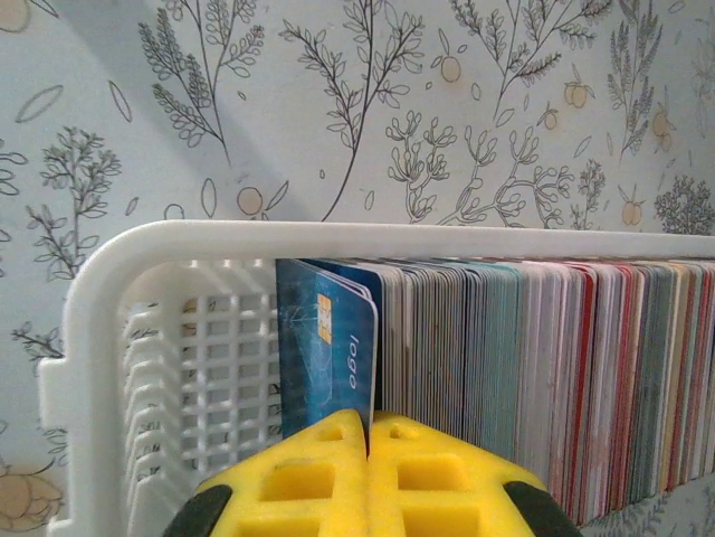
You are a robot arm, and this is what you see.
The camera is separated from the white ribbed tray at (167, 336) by 129 millimetres.
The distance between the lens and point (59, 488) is 124 millimetres.
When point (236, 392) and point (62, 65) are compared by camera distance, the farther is point (236, 392).
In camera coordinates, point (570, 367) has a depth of 126 millimetres.
